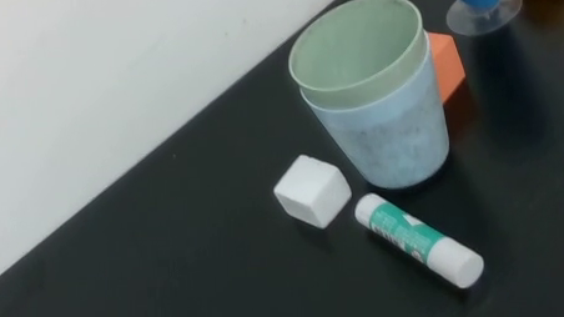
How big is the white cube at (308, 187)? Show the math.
Physical size: about 4.4 cm
Endpoints: (288, 171), (338, 212)
Size in the image = sqrt((338 - 288)^2 + (212 - 171)^2) = 65 px
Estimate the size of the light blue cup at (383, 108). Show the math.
Physical size: about 12.0 cm
Endpoints: (340, 9), (417, 183)
Size in the image = sqrt((417 - 340)^2 + (183 - 9)^2) = 190 px
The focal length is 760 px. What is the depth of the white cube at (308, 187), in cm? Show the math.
Depth = focal length * physical size / size in the image = 760 * 4.4 / 65 = 51.4 cm
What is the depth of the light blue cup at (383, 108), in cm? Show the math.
Depth = focal length * physical size / size in the image = 760 * 12.0 / 190 = 48.0 cm
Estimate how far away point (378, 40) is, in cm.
46.9
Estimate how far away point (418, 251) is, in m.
0.439
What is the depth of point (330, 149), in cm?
55.5
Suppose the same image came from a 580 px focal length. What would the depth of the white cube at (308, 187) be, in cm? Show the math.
Depth = focal length * physical size / size in the image = 580 * 4.4 / 65 = 39.3 cm
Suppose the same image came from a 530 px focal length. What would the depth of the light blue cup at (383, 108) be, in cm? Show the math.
Depth = focal length * physical size / size in the image = 530 * 12.0 / 190 = 33.5 cm
